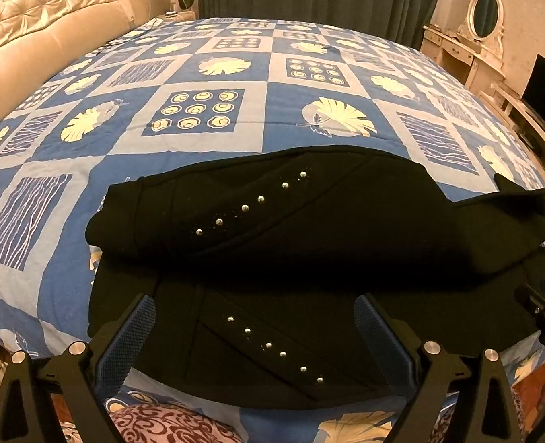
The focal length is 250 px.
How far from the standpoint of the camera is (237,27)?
877 mm

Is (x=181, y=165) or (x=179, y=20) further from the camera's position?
(x=179, y=20)

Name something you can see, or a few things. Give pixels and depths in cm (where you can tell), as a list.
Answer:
- tufted cream headboard (12,38)
- bed (212,77): 45.4 cm

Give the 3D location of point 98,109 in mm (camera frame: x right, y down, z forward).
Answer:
(-356, -239, 379)

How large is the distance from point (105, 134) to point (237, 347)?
38.2 centimetres

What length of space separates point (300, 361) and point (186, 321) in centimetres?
8.8

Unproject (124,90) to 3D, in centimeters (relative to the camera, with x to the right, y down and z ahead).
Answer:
(-32.9, -30.3, 42.8)

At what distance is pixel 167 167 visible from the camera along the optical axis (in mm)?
276

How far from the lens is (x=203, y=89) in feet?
1.367

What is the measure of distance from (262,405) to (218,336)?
0.061 metres

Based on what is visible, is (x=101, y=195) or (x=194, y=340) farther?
(x=101, y=195)

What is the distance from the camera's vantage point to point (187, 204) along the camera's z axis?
164 mm

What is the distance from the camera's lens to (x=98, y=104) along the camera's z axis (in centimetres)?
39.2

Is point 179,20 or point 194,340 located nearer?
point 194,340

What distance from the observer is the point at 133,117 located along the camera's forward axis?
35.3 cm

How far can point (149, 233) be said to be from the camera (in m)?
0.164

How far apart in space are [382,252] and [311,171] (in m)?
0.078

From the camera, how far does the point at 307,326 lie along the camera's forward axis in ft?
0.555
